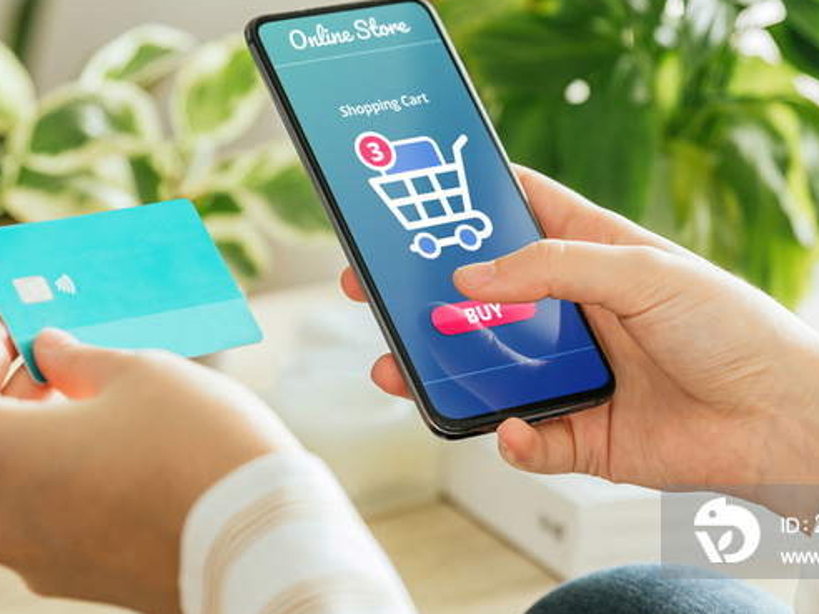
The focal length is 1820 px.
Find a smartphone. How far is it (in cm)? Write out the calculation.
Location: (425, 210)
Opposite edges: (322, 10), (535, 420)
Size in pixels = √((535 − 322)² + (420 − 10)²) = 462 px
Physical size ≈ 16.8 cm
Depth = focal length × physical size / size in pixels = 1820 × 16.8 / 462 = 66.2 cm
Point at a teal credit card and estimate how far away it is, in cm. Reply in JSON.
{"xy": [115, 280], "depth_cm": 61.2}
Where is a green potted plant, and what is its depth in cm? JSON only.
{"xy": [112, 133], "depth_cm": 94.8}
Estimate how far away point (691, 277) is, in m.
0.64
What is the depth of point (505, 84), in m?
0.92
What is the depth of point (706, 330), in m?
0.65
